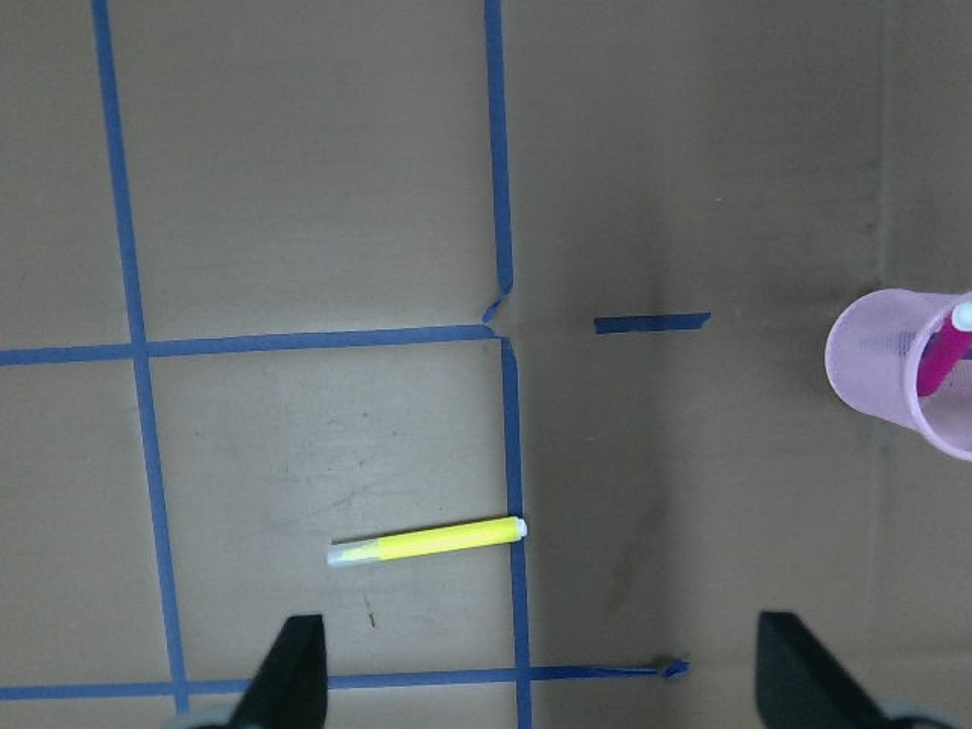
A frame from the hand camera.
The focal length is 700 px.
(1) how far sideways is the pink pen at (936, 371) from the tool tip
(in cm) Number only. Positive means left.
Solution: -23.5
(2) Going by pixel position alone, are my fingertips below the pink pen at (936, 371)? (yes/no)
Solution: yes
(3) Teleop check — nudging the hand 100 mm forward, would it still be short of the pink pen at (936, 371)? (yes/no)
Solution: yes
